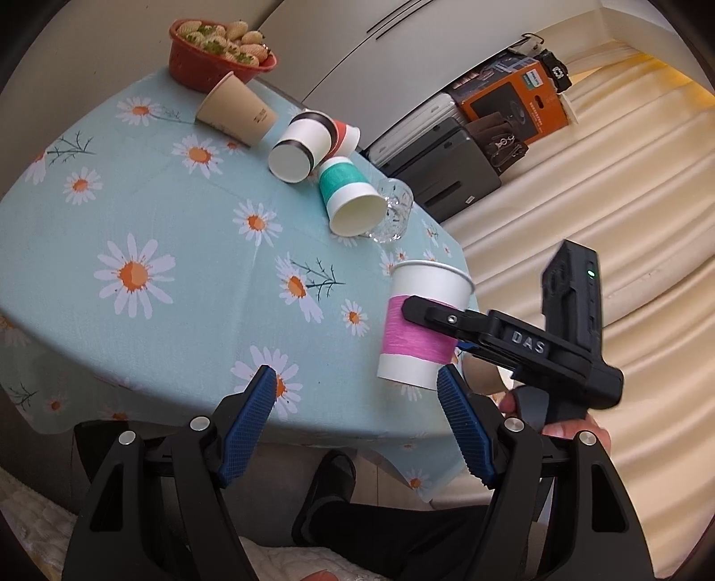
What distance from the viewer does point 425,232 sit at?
1.892 feet

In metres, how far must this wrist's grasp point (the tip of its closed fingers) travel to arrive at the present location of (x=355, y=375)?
0.14

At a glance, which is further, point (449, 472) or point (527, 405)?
point (449, 472)

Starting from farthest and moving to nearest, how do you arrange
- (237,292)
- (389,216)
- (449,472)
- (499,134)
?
(499,134)
(449,472)
(389,216)
(237,292)

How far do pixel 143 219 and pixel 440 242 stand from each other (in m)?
0.59

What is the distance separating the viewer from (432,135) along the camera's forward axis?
1.18 meters

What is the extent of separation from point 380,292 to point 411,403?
14.6 cm

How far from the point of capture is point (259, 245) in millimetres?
246

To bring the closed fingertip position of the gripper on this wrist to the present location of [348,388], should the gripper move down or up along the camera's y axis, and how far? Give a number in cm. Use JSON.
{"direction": "down", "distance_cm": 5.0}

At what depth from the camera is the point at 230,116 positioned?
23.2cm

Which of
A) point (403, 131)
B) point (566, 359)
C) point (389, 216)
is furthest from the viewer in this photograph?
point (403, 131)

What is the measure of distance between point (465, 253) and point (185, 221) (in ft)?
4.24

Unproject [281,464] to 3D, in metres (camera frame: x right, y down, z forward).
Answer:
(-0.184, 0.391, 0.553)

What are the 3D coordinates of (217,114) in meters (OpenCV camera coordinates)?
(-0.155, -0.202, 0.224)

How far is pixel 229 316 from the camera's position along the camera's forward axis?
0.645 ft

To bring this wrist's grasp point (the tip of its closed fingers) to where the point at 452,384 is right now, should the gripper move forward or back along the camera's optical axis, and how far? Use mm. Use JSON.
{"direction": "back", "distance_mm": 32}

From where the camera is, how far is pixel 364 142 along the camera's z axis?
153.3cm

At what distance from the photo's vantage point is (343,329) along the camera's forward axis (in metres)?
0.28

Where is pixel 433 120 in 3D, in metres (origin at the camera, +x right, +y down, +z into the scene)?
(0.399, -0.949, 1.214)

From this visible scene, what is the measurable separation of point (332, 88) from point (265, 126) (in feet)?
4.49

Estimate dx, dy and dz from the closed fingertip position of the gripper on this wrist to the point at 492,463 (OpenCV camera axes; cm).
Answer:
(3.8, 1.1, -7.0)

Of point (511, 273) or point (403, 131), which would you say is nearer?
point (511, 273)

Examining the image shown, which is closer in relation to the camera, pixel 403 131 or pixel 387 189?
pixel 387 189

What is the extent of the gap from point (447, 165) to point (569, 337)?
48.11 inches

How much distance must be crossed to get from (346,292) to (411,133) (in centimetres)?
139.1

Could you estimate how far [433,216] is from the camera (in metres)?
1.39

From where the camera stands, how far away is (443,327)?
18.0cm
